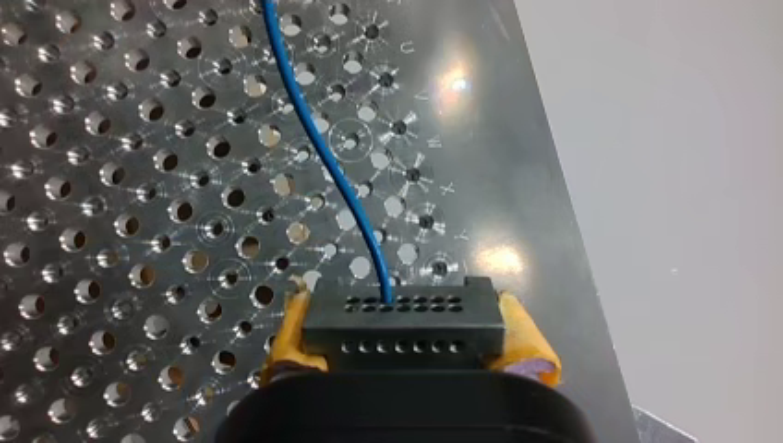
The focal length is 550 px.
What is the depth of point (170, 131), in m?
0.214
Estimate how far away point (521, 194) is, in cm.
23.0
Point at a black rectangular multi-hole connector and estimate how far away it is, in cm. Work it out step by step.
Location: (438, 329)
Opposite edges: (303, 325), (501, 322)
Span in pixels = √((501 − 303)² + (325 − 322)²) = 198 px
True span ≈ 3.7 cm
Depth = focal length × true span ÷ span in pixels = 550 × 3.7 ÷ 198 = 10.3 cm
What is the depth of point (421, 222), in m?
0.224
